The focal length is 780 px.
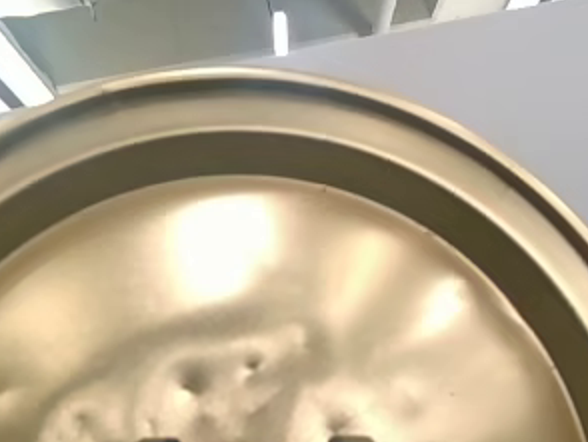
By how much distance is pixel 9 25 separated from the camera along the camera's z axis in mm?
2918

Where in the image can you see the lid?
[229,261]

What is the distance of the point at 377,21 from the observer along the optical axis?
2.89 m

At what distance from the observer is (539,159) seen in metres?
0.38

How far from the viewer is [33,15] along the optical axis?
2863 mm

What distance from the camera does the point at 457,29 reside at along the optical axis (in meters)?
0.41

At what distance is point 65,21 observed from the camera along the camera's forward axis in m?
2.94

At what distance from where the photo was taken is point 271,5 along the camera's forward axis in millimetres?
2936

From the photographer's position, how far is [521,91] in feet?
1.31

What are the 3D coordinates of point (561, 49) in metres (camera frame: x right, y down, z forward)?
(0.140, -0.090, 0.406)
